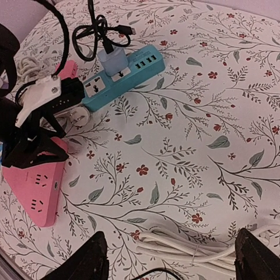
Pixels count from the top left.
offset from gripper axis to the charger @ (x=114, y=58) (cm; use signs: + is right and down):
-8, -8
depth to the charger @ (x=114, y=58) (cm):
29
